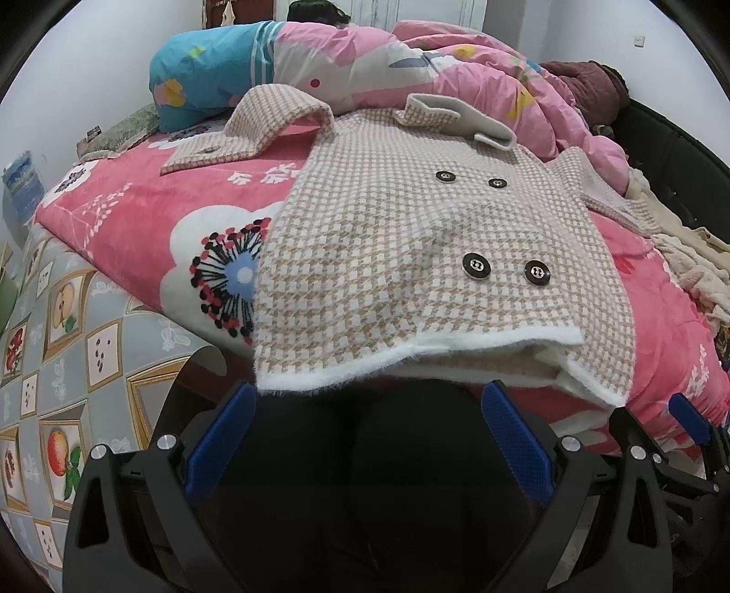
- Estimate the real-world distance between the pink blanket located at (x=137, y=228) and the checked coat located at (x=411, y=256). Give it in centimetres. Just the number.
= 35.8
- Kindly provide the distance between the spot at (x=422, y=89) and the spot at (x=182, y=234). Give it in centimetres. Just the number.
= 53.9
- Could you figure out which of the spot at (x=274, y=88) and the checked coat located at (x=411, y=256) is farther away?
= spot at (x=274, y=88)
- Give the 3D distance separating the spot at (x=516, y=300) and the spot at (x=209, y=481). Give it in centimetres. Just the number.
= 25.0
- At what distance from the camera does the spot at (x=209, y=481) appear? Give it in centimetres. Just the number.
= 6.2
